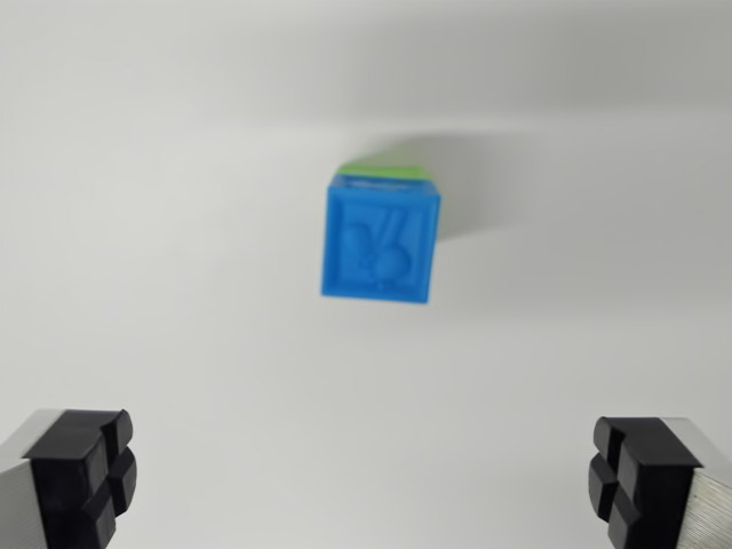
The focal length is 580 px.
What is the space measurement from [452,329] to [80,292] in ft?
0.839

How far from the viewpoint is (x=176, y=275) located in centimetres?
39.3

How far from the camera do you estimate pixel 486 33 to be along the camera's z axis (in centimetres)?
34.7

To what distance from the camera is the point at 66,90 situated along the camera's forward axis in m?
0.360

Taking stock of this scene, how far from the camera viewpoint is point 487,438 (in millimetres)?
425

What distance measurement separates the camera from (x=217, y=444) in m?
0.430

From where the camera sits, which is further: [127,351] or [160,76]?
[127,351]

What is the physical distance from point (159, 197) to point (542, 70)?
0.832 feet

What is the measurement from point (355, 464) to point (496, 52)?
30.1 cm

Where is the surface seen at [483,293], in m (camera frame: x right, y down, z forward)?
(0.073, 0.012, 0.394)

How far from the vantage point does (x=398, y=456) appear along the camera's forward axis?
1.413 ft

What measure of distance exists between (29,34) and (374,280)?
0.264 metres

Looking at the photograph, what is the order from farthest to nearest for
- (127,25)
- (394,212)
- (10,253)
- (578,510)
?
(578,510)
(10,253)
(127,25)
(394,212)

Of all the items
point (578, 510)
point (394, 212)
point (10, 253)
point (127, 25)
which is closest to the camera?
point (394, 212)

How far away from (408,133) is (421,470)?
0.246m

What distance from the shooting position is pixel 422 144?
366 mm

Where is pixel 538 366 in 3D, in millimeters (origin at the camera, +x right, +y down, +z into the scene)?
(114, 63, 408)

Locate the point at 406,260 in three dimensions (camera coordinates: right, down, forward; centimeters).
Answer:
(1.5, -0.8, 28.1)

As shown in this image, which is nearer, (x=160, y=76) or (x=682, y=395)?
(x=160, y=76)

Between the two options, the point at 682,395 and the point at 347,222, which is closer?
the point at 347,222

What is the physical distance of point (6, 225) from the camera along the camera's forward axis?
385mm

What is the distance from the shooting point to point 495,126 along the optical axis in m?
0.362

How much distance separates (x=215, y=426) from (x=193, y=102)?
0.745ft
